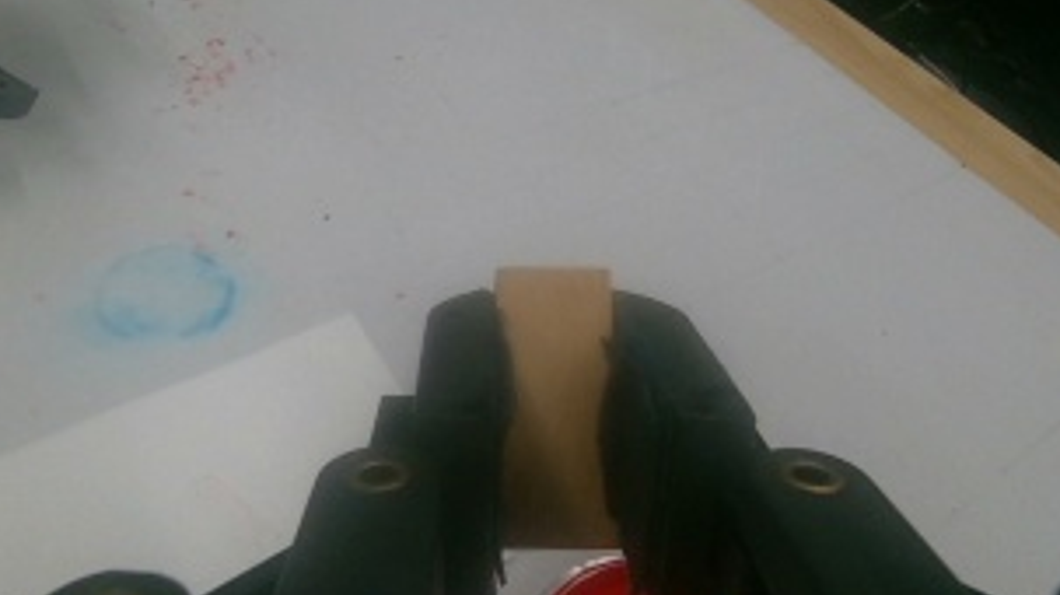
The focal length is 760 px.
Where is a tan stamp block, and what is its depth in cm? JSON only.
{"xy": [550, 397], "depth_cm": 9.8}
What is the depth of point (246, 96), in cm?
35.1
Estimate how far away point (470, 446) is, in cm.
7.8
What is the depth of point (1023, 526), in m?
0.272
